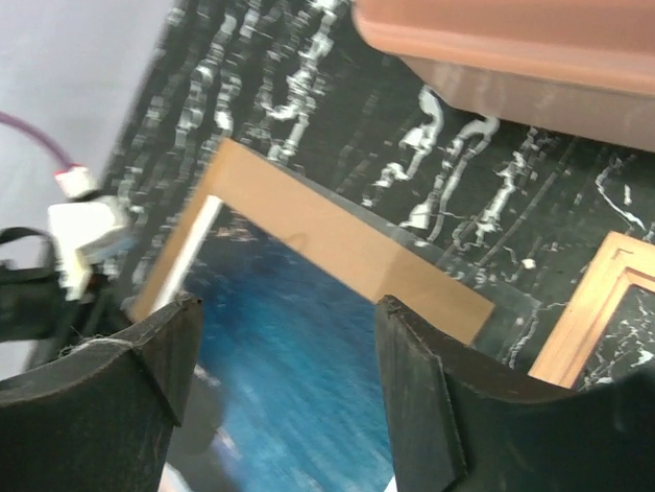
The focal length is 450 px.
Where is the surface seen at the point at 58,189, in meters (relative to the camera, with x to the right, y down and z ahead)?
(-0.336, -0.070, 0.548)

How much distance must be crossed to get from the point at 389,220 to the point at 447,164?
0.057 meters

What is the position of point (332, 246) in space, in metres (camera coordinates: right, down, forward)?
(0.003, 0.000, 0.361)

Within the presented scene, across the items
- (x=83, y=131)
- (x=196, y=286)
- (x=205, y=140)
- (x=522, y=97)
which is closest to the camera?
(x=522, y=97)

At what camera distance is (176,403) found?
12.4cm

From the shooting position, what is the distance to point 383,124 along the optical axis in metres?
0.360

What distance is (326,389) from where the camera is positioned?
1.098 ft

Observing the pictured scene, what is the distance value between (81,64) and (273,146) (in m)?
0.286

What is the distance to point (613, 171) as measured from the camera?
0.270 metres

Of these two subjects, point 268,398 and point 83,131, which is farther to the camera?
point 83,131

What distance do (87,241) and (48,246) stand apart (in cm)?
7.1

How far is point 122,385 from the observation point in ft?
0.286

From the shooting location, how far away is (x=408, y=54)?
232 millimetres

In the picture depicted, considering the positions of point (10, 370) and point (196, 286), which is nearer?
point (196, 286)

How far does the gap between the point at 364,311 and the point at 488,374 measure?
0.252 m

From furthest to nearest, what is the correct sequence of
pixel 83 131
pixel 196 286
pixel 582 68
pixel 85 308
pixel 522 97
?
pixel 83 131
pixel 196 286
pixel 85 308
pixel 522 97
pixel 582 68

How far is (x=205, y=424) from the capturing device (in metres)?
0.388

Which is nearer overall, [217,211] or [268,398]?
[268,398]

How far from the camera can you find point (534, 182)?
11.48 inches

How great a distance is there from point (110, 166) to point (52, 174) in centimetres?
6.7

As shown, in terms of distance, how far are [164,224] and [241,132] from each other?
0.432 ft

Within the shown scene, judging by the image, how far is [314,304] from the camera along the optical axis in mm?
357

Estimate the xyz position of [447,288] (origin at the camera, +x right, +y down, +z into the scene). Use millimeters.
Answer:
(80, 29, 305)
